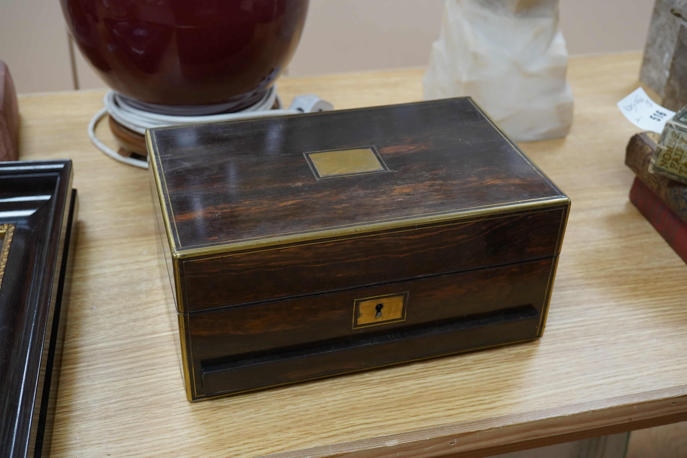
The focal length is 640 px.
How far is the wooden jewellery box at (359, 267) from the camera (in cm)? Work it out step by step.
Edges: (167, 265), (569, 201)
True span ≈ 31.7 cm
Apparent span = √((569 - 167)² + (265 - 201)²) = 407 px
Distance from the camera = focal length · true span / apparent span = 640 · 31.7 / 407 = 49.8 cm
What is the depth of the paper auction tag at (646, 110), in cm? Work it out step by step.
Edges: (618, 101), (661, 132)
True span ≈ 5.7 cm
Apparent span = √((661 - 618)² + (132 - 101)²) = 53 px
Distance from the camera = focal length · true span / apparent span = 640 · 5.7 / 53 = 68.8 cm
